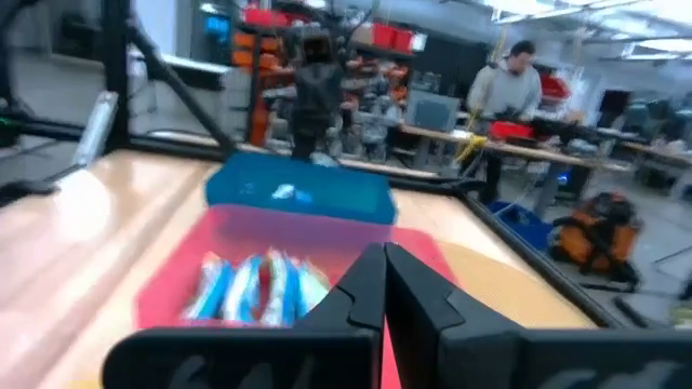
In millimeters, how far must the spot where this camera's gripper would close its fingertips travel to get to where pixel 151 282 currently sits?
200

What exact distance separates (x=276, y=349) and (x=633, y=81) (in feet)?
18.637

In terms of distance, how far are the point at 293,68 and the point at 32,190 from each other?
389mm

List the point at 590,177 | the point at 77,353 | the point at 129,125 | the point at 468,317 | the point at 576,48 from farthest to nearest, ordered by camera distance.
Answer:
the point at 576,48 > the point at 590,177 > the point at 129,125 > the point at 77,353 > the point at 468,317

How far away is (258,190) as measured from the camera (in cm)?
54.7

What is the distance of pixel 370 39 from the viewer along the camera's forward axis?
1.964 metres

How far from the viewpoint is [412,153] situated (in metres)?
2.341

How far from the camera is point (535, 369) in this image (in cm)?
3.5

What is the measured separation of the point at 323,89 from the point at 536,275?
0.409 meters

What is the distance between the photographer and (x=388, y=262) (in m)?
0.090

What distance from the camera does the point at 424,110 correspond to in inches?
82.71

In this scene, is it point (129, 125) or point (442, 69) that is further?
point (442, 69)

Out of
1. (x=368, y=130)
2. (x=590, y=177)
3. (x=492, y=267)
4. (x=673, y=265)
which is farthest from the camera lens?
(x=590, y=177)

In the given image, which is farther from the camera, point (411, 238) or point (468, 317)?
point (411, 238)

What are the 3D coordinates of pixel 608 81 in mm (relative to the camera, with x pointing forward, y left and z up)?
(4306, -3227, 1451)

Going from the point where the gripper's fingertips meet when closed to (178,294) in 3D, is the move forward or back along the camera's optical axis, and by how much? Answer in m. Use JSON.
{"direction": "forward", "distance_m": 0.147}

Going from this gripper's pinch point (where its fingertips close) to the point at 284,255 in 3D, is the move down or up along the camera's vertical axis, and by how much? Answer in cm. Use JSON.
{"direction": "down", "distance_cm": 4.3}

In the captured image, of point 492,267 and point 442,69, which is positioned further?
point 442,69

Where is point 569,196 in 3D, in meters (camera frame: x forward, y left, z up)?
(3.441, -2.183, 0.016)

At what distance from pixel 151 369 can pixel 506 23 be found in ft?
15.459

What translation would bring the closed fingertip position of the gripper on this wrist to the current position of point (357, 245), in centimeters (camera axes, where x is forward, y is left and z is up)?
(27.7, 0.2, -3.5)

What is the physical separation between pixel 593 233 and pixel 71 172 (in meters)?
2.617

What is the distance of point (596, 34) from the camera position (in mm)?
4153

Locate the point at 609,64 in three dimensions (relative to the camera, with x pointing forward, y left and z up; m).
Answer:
(4.246, -3.196, 1.644)

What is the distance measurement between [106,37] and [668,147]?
540.2 centimetres

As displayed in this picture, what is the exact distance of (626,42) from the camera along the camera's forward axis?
4.145 m

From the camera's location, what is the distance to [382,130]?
6.803ft
